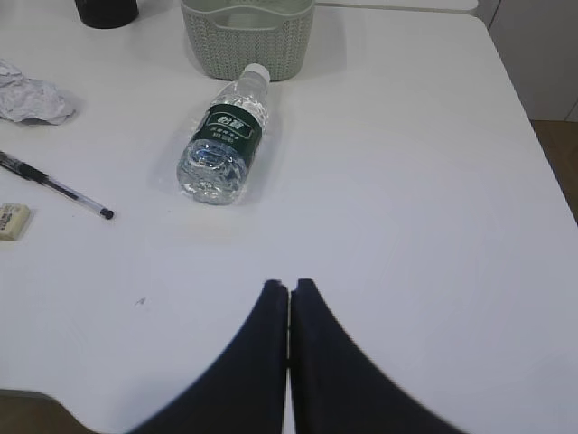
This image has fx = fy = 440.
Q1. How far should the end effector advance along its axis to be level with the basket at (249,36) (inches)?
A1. 16.6 inches

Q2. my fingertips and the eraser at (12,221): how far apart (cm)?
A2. 36.0 centimeters

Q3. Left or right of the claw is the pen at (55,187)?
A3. left

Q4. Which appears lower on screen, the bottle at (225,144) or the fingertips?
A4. the fingertips

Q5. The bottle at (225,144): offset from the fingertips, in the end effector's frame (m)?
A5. left 0.050 meters, then down 0.046 meters, then forward 0.286 meters

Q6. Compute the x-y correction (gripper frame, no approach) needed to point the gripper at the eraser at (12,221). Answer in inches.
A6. left 9.2 inches, then down 4.1 inches

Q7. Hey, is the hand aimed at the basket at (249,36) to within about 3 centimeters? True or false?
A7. false

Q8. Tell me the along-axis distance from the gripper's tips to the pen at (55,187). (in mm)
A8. 299 millimeters

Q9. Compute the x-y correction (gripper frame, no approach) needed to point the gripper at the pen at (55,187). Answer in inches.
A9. left 8.5 inches, then down 3.6 inches

